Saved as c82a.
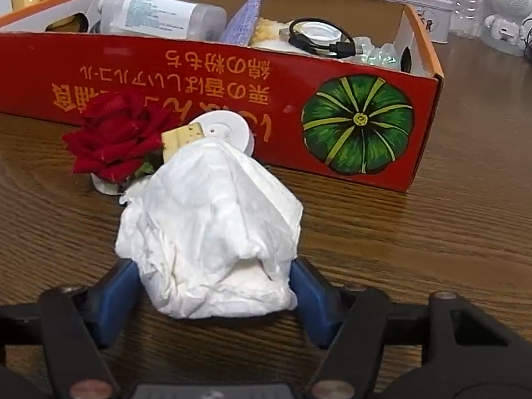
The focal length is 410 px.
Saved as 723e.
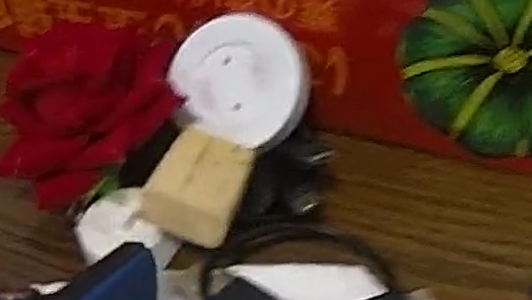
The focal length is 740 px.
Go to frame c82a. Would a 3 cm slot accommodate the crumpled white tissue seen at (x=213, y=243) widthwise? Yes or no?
No.
